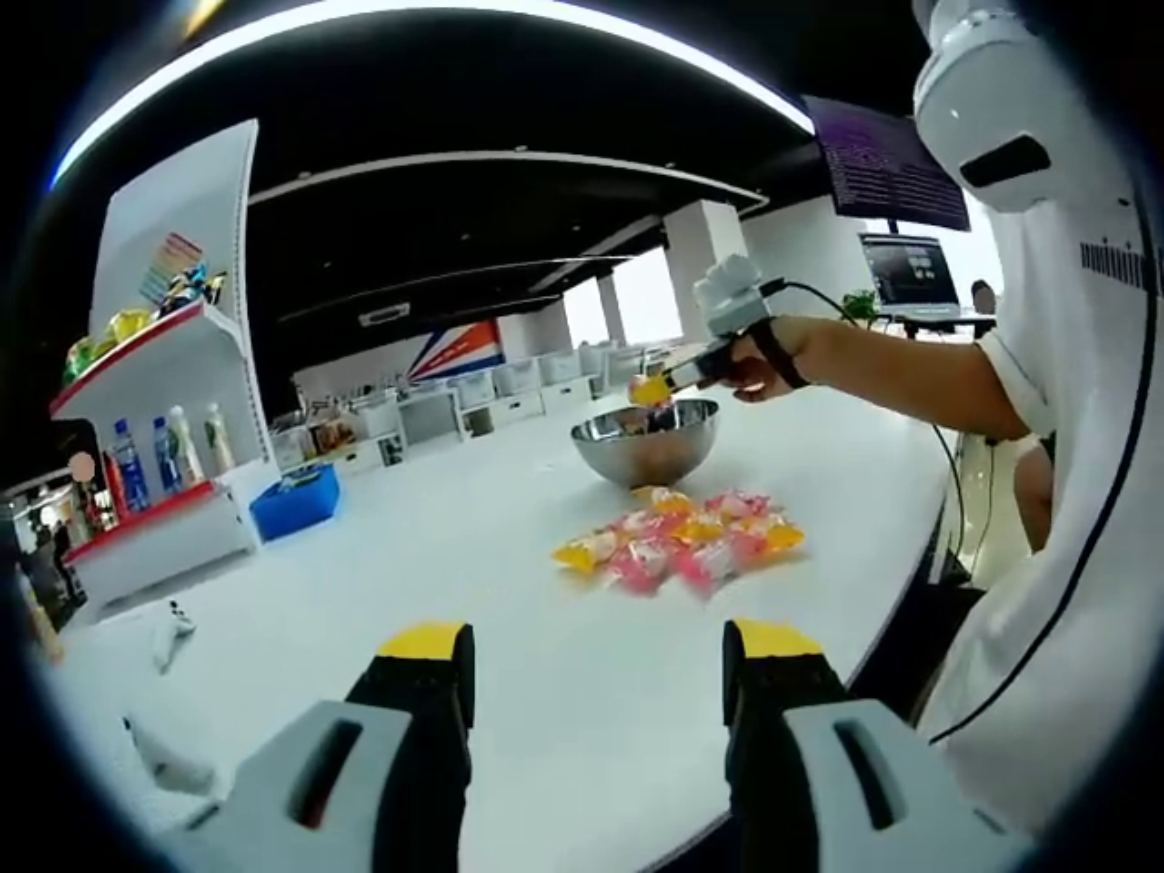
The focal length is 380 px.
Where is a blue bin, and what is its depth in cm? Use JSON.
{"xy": [293, 501], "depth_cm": 60.4}
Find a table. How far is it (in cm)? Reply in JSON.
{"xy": [328, 601], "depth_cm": 33.8}
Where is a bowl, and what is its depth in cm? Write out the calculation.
Location: (646, 442)
Endpoints: (581, 455), (715, 437)
Apparent span = √((715 - 581)² + (455 - 437)²) = 135 px
True span ≈ 16.1 cm
Depth = focal length × true span / apparent span = 380 × 16.1 / 135 = 45.3 cm
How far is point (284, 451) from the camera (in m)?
1.88
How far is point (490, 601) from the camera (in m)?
0.32
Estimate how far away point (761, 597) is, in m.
0.24
